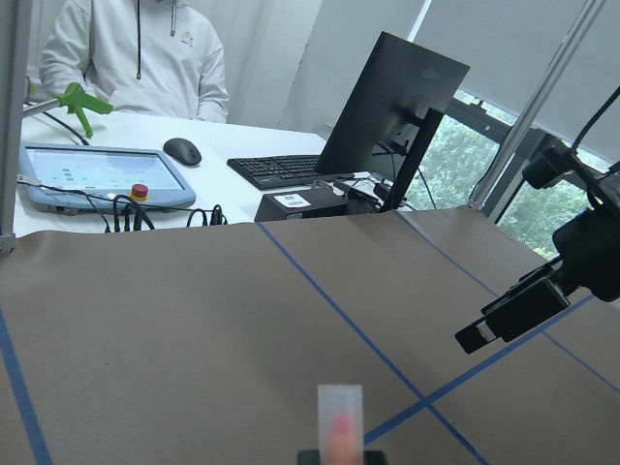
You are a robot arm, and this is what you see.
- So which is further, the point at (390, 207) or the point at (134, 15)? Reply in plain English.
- The point at (134, 15).
